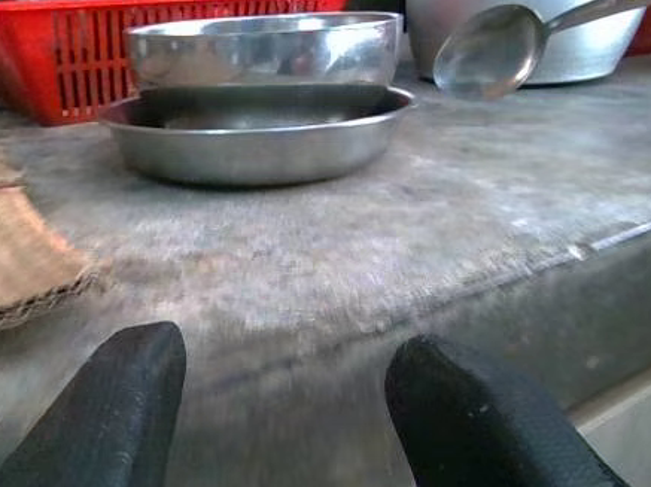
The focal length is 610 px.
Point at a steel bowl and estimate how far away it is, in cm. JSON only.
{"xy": [349, 46], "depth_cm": 27.2}
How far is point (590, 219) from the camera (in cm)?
23.0
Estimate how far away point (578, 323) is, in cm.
22.4
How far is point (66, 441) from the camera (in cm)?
6.7
